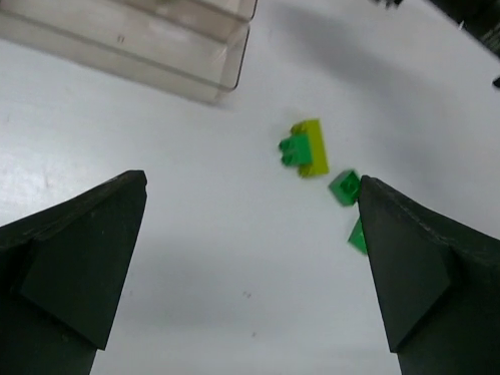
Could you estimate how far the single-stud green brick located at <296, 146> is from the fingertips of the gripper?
Distance is 284 millimetres.
